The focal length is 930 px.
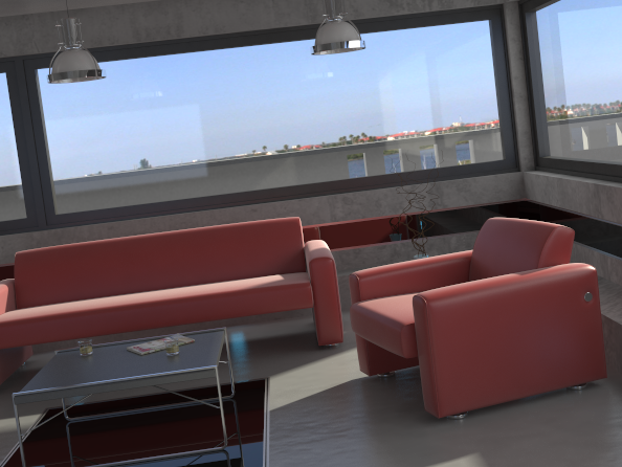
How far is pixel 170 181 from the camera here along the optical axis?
8.19m

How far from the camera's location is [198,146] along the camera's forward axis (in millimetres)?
8171

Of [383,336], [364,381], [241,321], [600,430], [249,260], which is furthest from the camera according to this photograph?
[241,321]

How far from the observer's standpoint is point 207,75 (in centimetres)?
811

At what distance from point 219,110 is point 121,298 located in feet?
7.12

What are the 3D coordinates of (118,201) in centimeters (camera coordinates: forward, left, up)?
(819, 167, 28)

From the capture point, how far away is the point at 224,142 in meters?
8.18

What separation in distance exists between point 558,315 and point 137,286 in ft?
11.6

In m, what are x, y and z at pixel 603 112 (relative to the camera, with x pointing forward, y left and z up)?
(6.48, -2.08, 0.86)

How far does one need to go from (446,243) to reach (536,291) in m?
3.40

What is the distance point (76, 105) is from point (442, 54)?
3.22 metres

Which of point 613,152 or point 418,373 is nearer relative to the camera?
point 418,373

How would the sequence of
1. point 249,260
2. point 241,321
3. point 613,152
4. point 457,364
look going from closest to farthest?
point 457,364, point 613,152, point 249,260, point 241,321

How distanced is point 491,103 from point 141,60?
122 inches

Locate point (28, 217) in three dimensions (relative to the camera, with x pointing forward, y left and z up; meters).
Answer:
(8.12, 2.42, 0.14)

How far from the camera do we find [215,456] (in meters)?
4.74

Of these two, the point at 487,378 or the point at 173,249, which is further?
the point at 173,249

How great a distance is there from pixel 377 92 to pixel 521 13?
1441 millimetres

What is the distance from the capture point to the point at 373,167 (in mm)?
8257

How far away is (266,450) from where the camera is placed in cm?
480

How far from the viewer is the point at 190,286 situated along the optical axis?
703 centimetres

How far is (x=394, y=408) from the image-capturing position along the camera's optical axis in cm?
510

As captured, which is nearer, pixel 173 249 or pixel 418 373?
pixel 418 373
